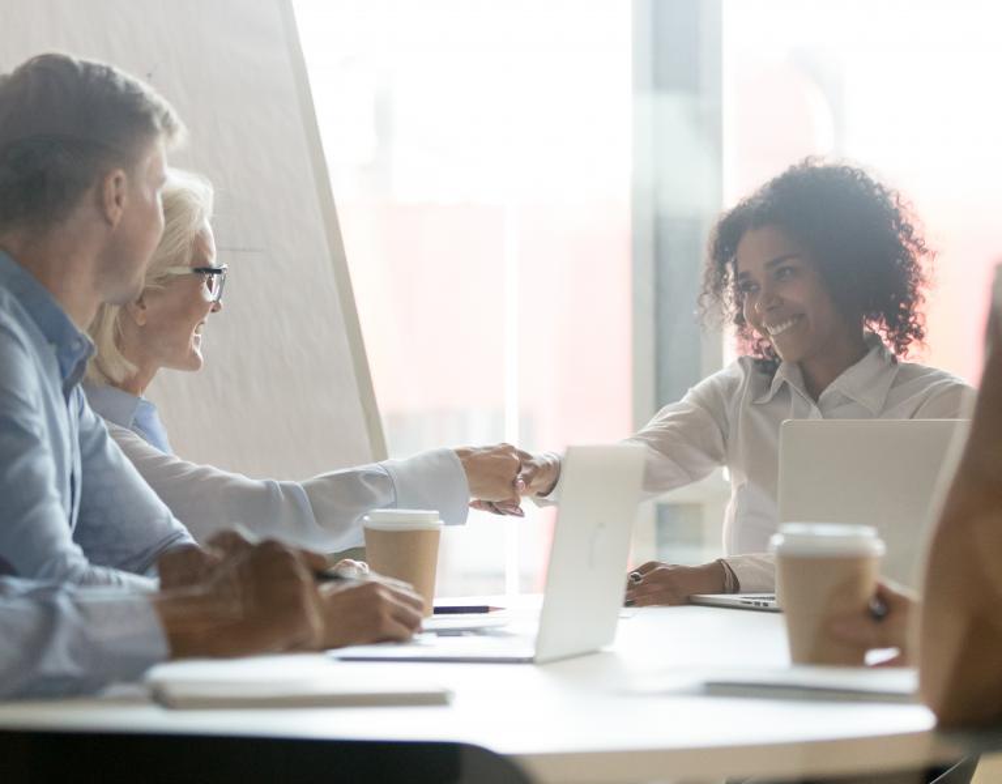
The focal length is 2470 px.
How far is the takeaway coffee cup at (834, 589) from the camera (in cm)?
205.9
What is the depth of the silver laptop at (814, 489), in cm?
249.1
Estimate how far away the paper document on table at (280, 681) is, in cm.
190.2
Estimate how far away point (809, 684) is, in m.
1.984
